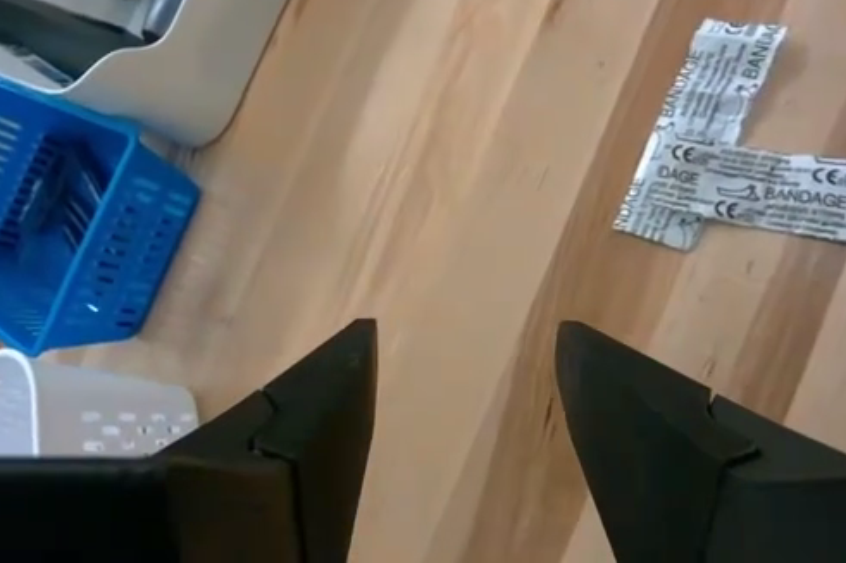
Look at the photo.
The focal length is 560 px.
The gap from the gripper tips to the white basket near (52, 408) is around 16 centimeters.
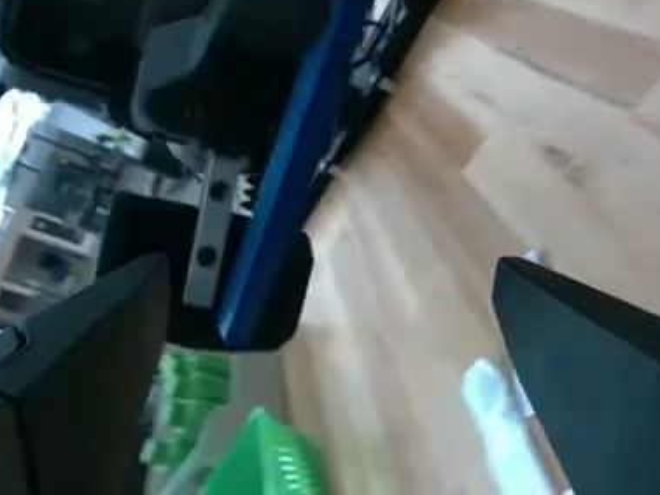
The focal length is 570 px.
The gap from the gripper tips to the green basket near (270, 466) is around 35 centimeters.
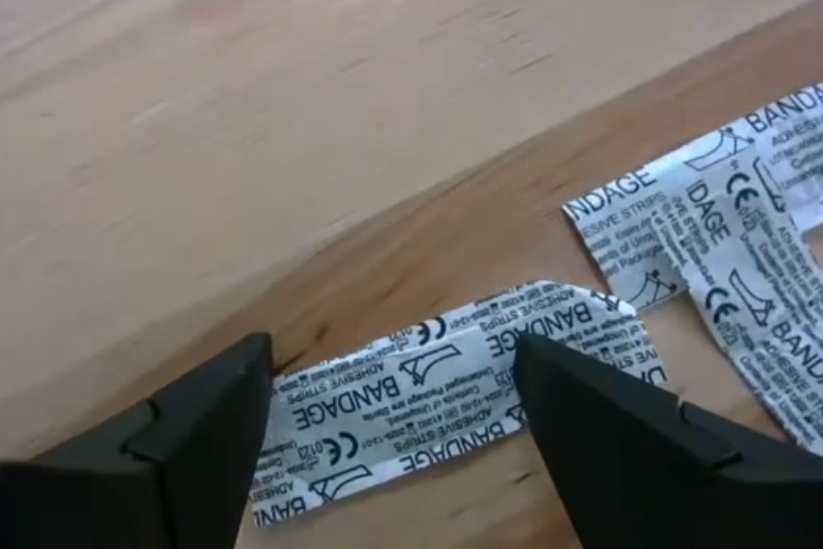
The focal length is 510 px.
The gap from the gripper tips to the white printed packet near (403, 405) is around 1 centimeter.
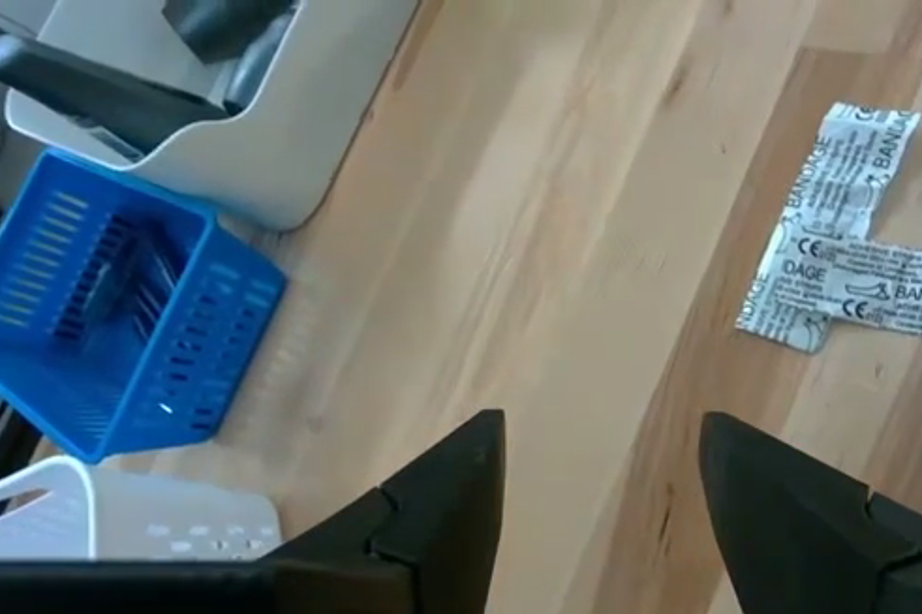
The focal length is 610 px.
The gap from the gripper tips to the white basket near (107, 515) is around 17 centimeters.
